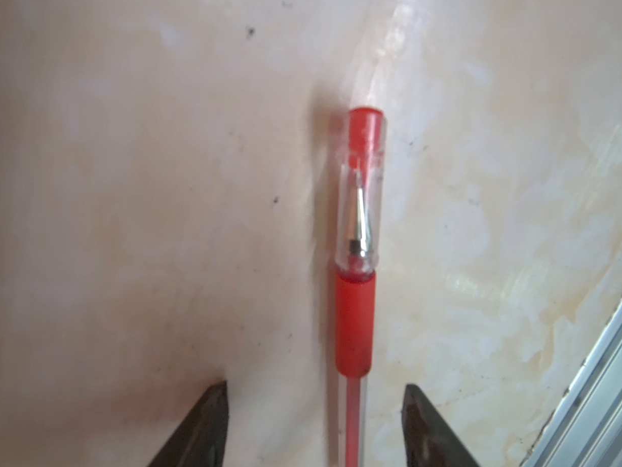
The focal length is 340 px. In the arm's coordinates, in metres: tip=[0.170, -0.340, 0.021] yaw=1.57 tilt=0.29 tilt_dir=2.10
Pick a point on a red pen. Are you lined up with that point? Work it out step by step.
Red pen: pixel (363, 142)
Where the gripper would land: (302, 372)
Offset right in the picture ≈ 0.014 m
Offset up in the picture ≈ 0.066 m
Picture right, in the arm's axes = (cos(yaw), sin(yaw)) = (cos(1.57), sin(1.57)) = (0.001, 1.000)
Picture up, in the arm's axes = (-sin(yaw), cos(yaw)) = (-1.000, 0.001)
Move = offset right * picture right + offset up * picture up = 0.014 * (0.001, 1.000) + 0.066 * (-1.000, 0.001) = (-0.066, 0.014) m
Target = tip + move = (0.170, -0.340) + (-0.066, 0.014) = (0.104, -0.326) m
Length of the move = sqrt((-0.066)^2 + 0.014^2) = 0.067 m
Lined up (within 0.02 m)? 0.067 >= 0.02, so no
